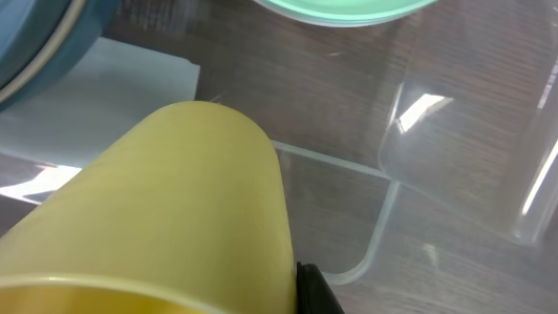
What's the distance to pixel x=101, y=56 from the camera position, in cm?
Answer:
17.6 cm
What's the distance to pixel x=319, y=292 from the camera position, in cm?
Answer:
7.3 cm
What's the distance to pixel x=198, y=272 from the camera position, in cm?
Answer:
6.2 cm
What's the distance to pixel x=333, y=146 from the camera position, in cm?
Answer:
18.2 cm
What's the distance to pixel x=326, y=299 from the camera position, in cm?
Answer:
6.9 cm
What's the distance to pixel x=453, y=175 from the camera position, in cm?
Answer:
18.3 cm
